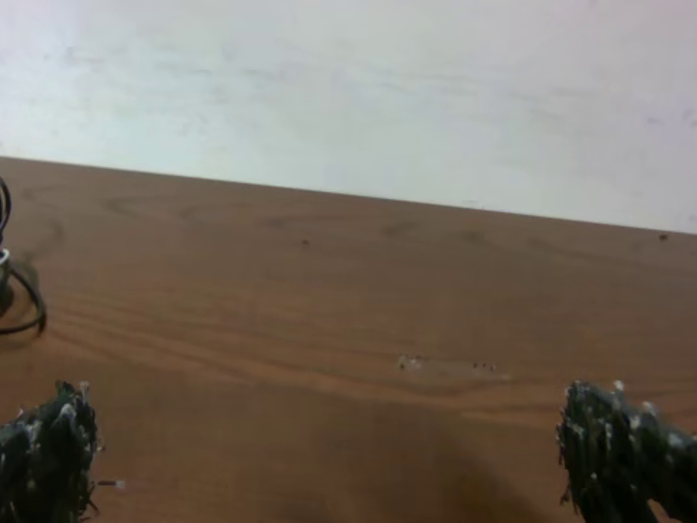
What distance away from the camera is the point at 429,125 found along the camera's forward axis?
21.91 inches

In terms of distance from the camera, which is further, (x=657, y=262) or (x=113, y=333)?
(x=657, y=262)

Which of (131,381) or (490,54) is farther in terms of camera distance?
(490,54)

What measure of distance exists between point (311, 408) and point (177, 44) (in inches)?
17.62

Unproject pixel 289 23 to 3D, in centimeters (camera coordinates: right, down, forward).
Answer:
(-6.5, -26.1, 51.0)

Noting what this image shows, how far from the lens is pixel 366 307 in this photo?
0.409 m

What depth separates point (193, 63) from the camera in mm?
540

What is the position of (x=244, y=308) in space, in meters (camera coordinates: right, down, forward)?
(-0.087, 0.039, 0.390)

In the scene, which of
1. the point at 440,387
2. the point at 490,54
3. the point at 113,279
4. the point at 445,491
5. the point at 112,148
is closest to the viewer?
the point at 445,491

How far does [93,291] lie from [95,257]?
0.181 feet

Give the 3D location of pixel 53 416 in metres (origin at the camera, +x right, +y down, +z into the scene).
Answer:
(-0.054, 0.028, 0.082)

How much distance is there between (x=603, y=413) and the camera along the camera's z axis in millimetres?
85

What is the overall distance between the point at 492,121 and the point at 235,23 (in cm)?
31.1

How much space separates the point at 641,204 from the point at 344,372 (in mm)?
460

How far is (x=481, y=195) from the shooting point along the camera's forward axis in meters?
0.597

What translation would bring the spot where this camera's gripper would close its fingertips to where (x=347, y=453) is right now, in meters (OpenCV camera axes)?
(0.006, 0.081, 0.189)

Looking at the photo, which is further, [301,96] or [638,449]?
[301,96]

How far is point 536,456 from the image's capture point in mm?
296

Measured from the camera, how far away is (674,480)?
0.067 m

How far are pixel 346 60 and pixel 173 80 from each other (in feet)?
0.688

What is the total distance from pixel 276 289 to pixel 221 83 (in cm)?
28.4

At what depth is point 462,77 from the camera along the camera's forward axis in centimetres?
52.8

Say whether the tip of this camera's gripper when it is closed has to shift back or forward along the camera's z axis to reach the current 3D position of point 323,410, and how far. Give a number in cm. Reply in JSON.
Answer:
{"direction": "forward", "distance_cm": 21.4}

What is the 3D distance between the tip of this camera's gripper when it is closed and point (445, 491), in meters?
0.208

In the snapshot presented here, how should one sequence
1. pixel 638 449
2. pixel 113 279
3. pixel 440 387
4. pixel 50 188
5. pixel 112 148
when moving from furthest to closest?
pixel 112 148, pixel 50 188, pixel 113 279, pixel 440 387, pixel 638 449

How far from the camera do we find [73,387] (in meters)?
0.297

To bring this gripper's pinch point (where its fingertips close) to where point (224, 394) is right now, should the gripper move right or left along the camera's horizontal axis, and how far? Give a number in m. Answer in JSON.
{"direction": "left", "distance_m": 0.077}
